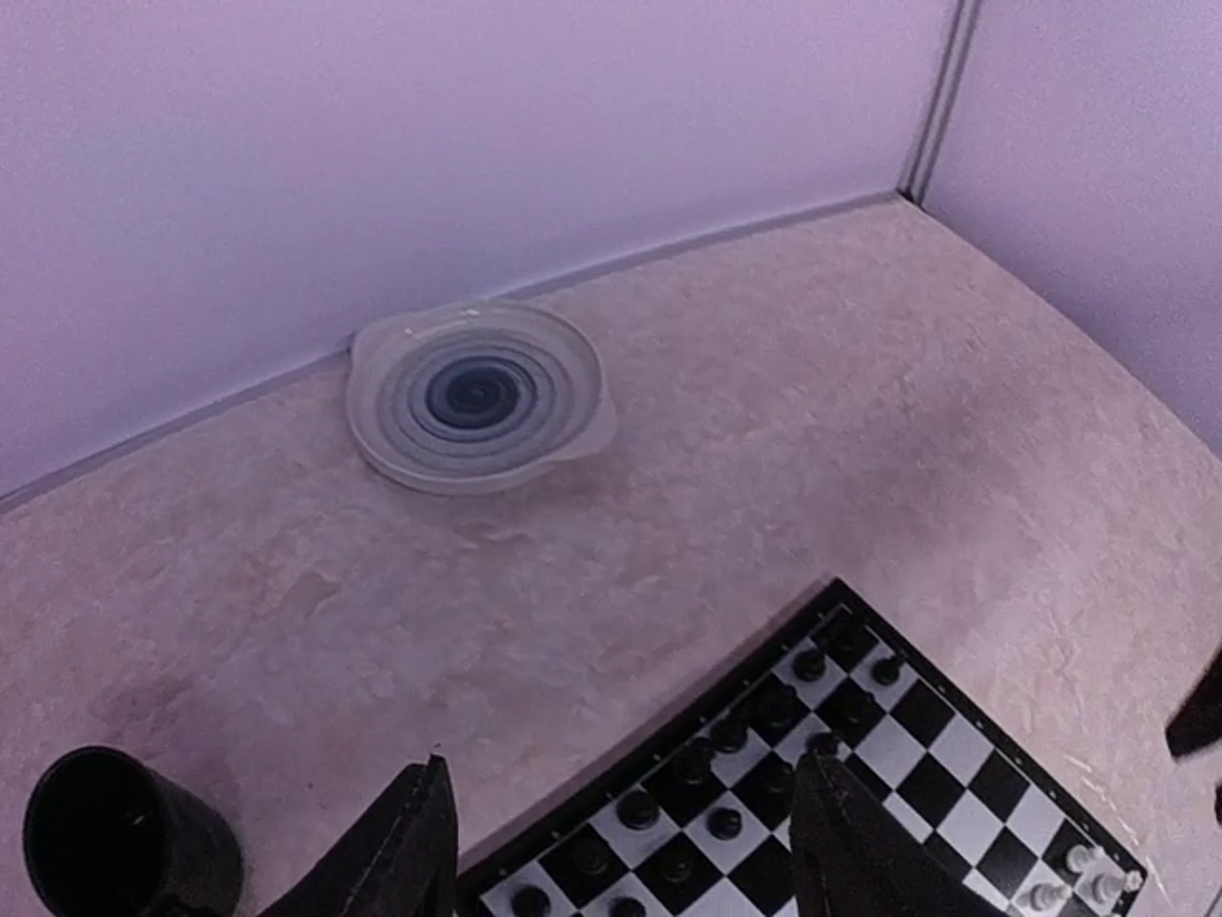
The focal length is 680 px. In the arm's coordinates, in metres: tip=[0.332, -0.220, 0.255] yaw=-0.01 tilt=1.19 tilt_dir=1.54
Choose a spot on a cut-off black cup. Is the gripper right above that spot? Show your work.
Cut-off black cup: pixel (113, 841)
Where the gripper would land: (592, 907)
Error right in the image ~ -0.248 m
Error up in the image ~ -0.007 m (measured in the arm's xy plane; from this camera angle, the point appears above the landing spot)
Image right, in the arm's axes = (cos(yaw), sin(yaw)) = (cos(-0.01), sin(-0.01)) = (1.000, -0.010)
Image up, in the arm's axes = (-sin(yaw), cos(yaw)) = (0.010, 1.000)
Move = error right * image right + error up * image up = -0.248 * (1.000, -0.010) + (-0.007) * (0.010, 1.000) = (-0.248, -0.005) m
Goal = tip + move = (0.332, -0.220) + (-0.248, -0.005) = (0.084, -0.225) m
Distance to move = sqrt((-0.248)**2 + (-0.005)**2) = 0.248 m
Lined up (within 0.02 m)? 0.248 >= 0.02, so no
